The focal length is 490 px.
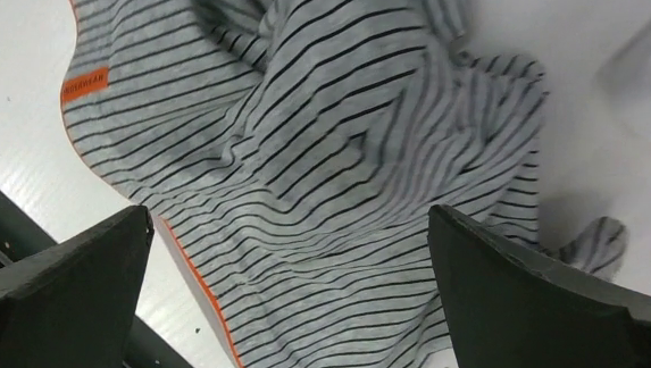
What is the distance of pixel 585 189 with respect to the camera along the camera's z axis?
9.10 inches

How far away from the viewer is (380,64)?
150 millimetres

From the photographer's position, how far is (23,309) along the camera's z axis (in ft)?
0.26

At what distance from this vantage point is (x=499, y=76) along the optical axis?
17.6cm

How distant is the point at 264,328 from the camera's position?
10.34 inches

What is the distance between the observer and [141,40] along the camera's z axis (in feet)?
0.63

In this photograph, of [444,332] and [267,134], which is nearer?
[267,134]

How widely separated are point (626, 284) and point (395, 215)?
5.55 inches

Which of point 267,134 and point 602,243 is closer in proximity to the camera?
point 267,134

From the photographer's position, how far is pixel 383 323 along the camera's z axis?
254mm

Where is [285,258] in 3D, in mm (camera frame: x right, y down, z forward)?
(-20, 36, 241)

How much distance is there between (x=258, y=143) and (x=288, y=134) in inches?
0.51

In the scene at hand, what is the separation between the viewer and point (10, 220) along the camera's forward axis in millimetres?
253

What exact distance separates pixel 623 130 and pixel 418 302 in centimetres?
11.9

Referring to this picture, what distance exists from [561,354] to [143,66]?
0.18 m

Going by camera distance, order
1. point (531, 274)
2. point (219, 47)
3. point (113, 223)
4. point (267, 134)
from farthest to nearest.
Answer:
point (219, 47)
point (267, 134)
point (113, 223)
point (531, 274)

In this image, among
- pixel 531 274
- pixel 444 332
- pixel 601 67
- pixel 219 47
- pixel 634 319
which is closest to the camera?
pixel 634 319

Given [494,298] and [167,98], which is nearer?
[494,298]

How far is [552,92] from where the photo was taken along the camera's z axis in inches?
8.57

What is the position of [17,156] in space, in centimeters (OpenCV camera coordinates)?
(-15.7, -1.4, 23.9)

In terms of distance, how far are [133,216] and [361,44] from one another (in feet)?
0.27

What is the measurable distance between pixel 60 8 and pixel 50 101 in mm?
45

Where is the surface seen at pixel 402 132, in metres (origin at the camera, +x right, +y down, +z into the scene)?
(0.025, -0.017, 0.160)
